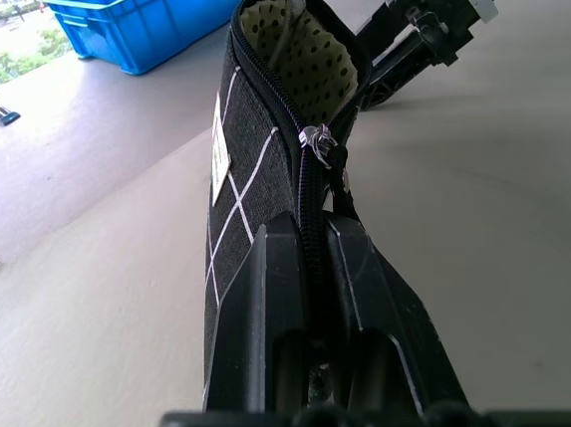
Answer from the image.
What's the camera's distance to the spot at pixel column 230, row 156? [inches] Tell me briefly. Estimated at 5.6 in.
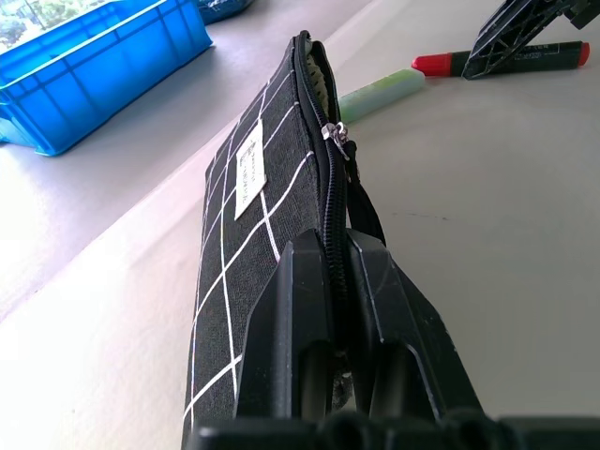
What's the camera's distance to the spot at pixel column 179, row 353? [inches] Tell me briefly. Estimated at 7.4 in.
